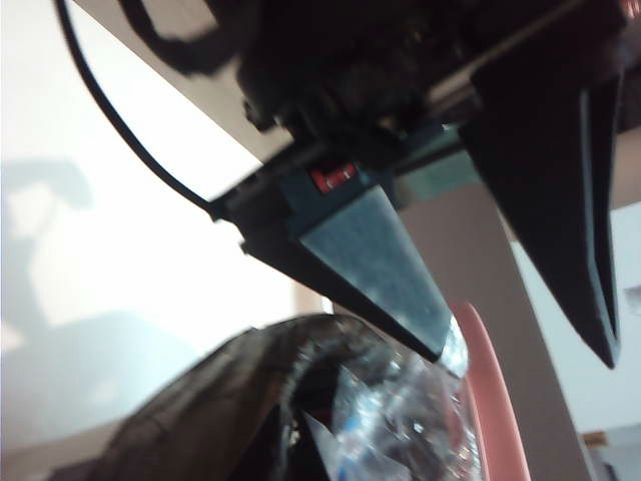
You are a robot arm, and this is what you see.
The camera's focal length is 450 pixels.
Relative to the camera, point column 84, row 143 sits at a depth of 47.2 centimeters.
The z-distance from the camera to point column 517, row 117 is 8.3 centimeters.
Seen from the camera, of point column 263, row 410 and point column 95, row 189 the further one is point column 95, row 189.
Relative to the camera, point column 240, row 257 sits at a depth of 66.3 centimeters.
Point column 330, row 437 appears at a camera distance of 20.9 centimeters.
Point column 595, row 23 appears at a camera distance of 8.2 centimeters.
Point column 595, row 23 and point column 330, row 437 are 18.8 centimeters apart.
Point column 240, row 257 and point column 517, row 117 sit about 60.3 centimeters from each other.
